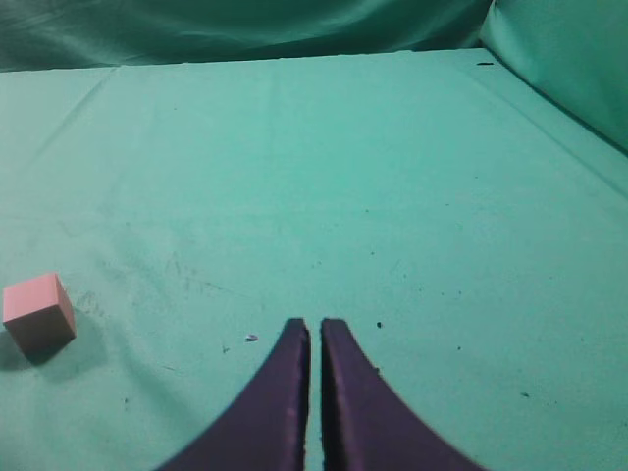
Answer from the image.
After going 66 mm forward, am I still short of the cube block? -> Yes.
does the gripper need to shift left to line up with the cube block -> Yes.
